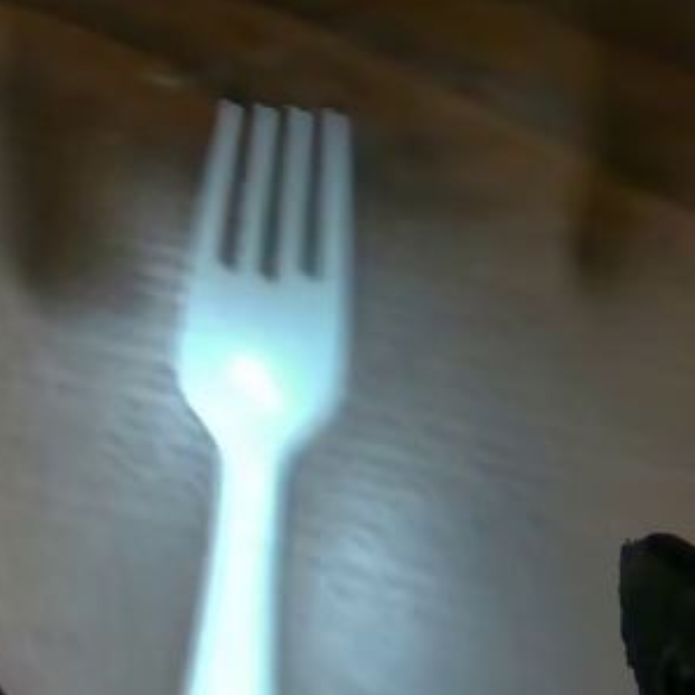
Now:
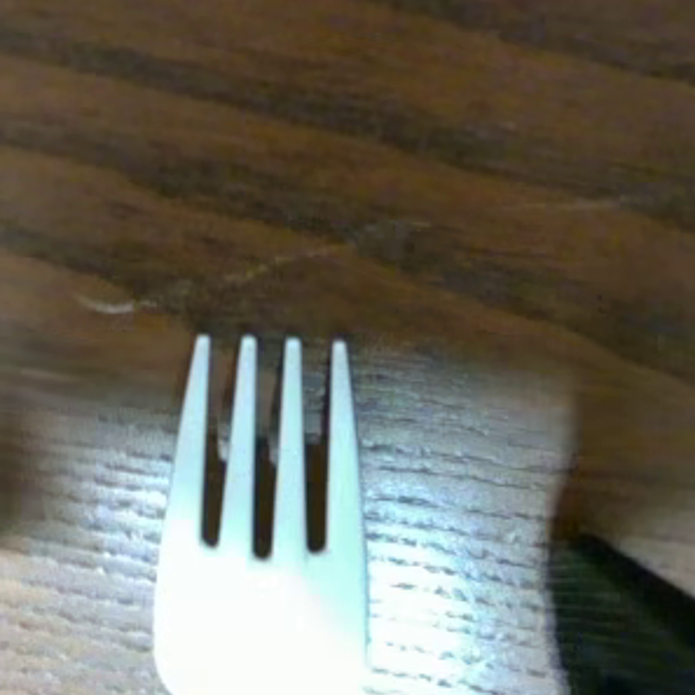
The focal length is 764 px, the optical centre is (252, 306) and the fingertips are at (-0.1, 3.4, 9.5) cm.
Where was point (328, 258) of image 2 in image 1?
[333, 43]
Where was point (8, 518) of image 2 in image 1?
[68, 266]
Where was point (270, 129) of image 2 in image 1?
out of view
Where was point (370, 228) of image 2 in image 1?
[363, 18]
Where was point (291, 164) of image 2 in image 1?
out of view
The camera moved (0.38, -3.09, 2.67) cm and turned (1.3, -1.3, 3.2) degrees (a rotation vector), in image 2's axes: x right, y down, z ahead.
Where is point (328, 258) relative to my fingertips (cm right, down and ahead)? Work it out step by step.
In image 1: (333, 43)
Lens distortion: small
Corrected for the turn = (333, 43) rotated by (-1.3, 1.3, -3.2) degrees = (336, 57)
Disparity in y = 57 − 258 = -201 px
Pixels from centre = 57 − 306 = -249 px
Depth = (focal length × move down − pixels from centre × move ahead) ÷ disparity = (764 × (-3.09) − (-249) × 2.67) ÷ (-201) = (-2360.76 − (-664.83)) ÷ (-201) = -1695.93 ÷ (-201) = 8.4 cm
Right of the camera = (x − centre x) × depth ÷ focal length = (328 − 252) × 8.4 ÷ 764 = 0.8 cm
Down from the camera = (y − centre y) × depth ÷ focal length = (258 − 306) × 8.4 ÷ 764 = -0.5 cm
From the fingertips = (right, down, depth) − fingertips = (0.8, -0.5, 8.4) − (-0.1, 3.4, 9.5) = (0.9, -3.9, -1.1) cm
Would closing now pinch that exact spot? no
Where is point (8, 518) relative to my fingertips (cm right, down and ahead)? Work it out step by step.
In image 1: (68, 266)
Lens distortion: small
Corrected for the turn = (68, 266) rotated by (-1.3, 1.3, -3.2) degrees = (85, 293)
Disparity in y = 293 − 518 = -225 px
Pixels from centre = 293 − 306 = -13 px
Depth = (focal length × move down − pixels from centre × move ahead) ÷ disparity = (764 × (-3.09) − (-13) × 2.67) ÷ (-225) = (-2360.76 − (-34.71)) ÷ (-225) = -2326.05 ÷ (-225) = 10.3 cm
Right of the camera = (x − centre x) × depth ÷ focal length = (8 − 252) × 10.3 ÷ 764 = -3.3 cm
Down from the camera = (y − centre y) × depth ÷ focal length = (518 − 306) × 10.3 ÷ 764 = 2.9 cm
From the fingertips = (right, down, depth) − fingertips = (-3.3, 2.9, 10.3) − (-0.1, 3.4, 9.5) = (-3.2, -0.5, 0.8) cm
Would closing now pinch that exact spot? maybe
